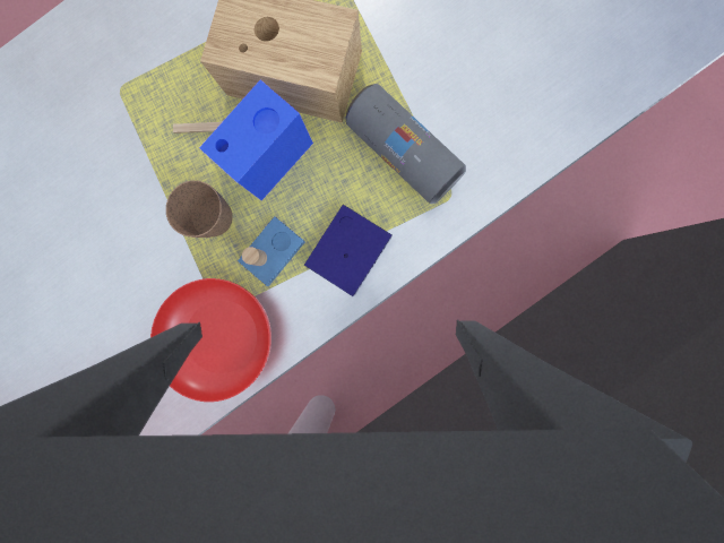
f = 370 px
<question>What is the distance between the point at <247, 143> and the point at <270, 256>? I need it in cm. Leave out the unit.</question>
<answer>12.1</answer>
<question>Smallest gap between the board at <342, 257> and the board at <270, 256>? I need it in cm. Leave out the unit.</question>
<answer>1.6</answer>
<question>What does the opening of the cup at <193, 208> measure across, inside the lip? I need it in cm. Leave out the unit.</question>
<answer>5.7</answer>
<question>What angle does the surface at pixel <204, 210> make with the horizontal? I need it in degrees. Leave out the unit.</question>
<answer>0</answer>
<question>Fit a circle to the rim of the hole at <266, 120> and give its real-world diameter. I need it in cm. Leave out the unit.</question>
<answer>2.6</answer>
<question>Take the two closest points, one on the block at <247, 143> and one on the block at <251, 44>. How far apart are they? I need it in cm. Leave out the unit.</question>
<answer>0.8</answer>
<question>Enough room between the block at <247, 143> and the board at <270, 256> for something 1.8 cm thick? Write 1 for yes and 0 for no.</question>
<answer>1</answer>
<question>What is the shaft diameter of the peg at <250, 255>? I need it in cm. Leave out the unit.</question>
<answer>1.8</answer>
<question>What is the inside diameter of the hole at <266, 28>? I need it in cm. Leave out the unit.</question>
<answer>2.6</answer>
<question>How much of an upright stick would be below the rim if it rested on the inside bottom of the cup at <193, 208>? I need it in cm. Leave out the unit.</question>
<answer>3.9</answer>
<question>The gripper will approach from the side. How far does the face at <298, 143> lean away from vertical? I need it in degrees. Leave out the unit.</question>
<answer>0</answer>
